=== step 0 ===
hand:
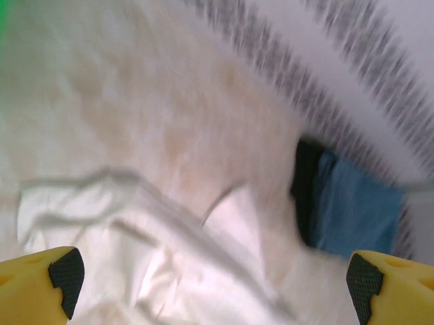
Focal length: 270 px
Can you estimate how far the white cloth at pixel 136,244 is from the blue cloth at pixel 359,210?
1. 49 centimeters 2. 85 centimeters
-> 1. 49 centimeters
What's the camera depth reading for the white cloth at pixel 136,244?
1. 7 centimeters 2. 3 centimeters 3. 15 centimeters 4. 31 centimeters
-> 4. 31 centimeters
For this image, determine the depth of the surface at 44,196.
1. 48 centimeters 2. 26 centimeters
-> 2. 26 centimeters
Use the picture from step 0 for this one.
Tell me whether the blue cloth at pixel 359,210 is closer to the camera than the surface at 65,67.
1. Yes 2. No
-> 2. No
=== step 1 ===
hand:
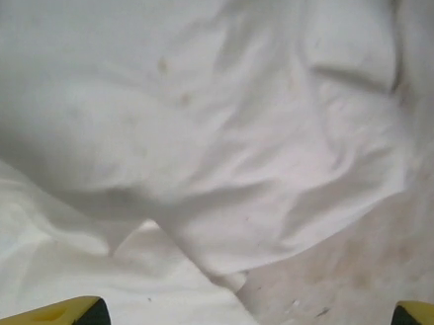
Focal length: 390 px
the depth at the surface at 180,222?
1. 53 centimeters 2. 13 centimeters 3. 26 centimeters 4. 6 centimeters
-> 3. 26 centimeters
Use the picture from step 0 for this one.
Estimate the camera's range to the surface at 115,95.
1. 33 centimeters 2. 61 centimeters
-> 1. 33 centimeters
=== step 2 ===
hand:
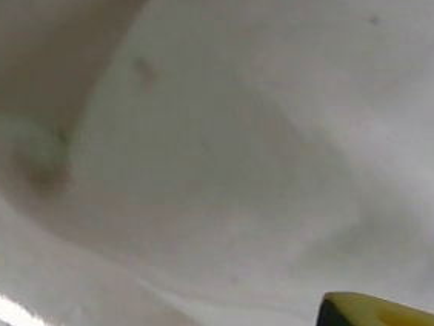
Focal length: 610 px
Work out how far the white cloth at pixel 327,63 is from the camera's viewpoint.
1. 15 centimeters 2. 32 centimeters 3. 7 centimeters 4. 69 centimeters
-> 1. 15 centimeters
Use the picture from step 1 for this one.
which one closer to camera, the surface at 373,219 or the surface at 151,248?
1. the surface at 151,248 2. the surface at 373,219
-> 1. the surface at 151,248
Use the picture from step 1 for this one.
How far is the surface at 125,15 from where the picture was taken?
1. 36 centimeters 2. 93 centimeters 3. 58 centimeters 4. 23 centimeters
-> 4. 23 centimeters
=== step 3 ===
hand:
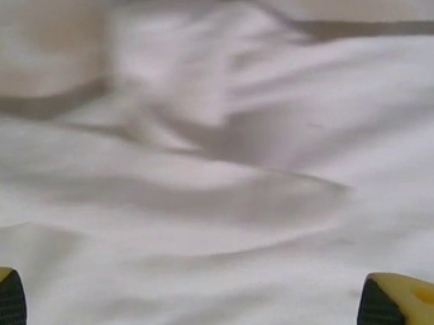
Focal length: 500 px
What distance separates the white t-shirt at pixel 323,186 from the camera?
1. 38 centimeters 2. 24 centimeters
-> 2. 24 centimeters
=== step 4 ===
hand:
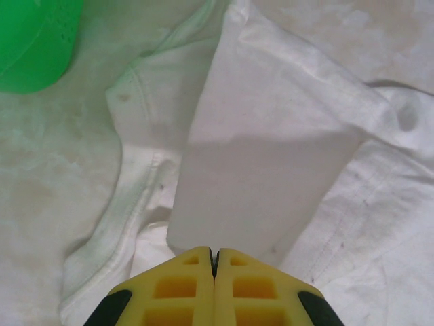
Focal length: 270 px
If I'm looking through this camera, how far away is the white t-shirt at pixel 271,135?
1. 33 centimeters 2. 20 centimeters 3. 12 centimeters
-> 2. 20 centimeters
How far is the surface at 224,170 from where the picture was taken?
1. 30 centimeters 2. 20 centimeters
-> 2. 20 centimeters
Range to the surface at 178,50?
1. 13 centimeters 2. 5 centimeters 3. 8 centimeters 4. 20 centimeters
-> 4. 20 centimeters
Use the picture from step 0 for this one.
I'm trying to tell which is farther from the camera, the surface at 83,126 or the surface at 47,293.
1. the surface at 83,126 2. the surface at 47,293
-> 1. the surface at 83,126
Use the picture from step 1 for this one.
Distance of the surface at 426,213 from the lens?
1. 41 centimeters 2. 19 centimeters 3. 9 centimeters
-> 1. 41 centimeters
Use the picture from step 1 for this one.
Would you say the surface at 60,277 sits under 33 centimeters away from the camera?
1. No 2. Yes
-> 2. Yes
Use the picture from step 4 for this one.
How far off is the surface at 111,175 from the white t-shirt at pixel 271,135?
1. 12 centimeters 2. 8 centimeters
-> 1. 12 centimeters
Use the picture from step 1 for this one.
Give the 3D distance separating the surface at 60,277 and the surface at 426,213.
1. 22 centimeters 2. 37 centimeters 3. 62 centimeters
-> 2. 37 centimeters
